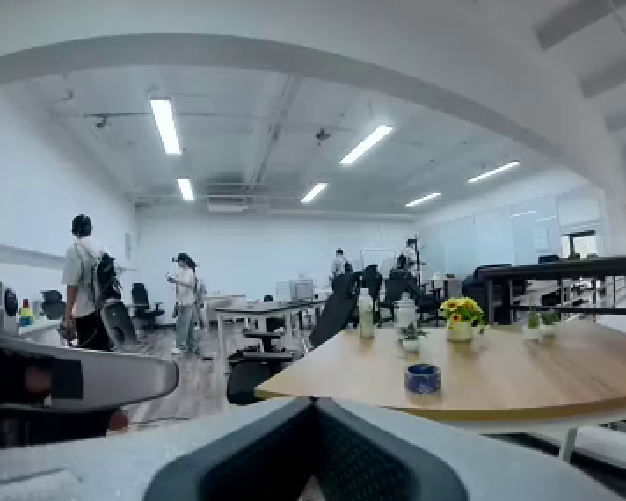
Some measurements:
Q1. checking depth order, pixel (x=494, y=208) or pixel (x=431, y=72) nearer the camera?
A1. pixel (x=431, y=72)

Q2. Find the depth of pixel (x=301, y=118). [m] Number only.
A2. 4.04

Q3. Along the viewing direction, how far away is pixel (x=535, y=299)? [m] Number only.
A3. 2.00

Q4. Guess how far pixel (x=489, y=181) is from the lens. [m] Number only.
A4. 5.32

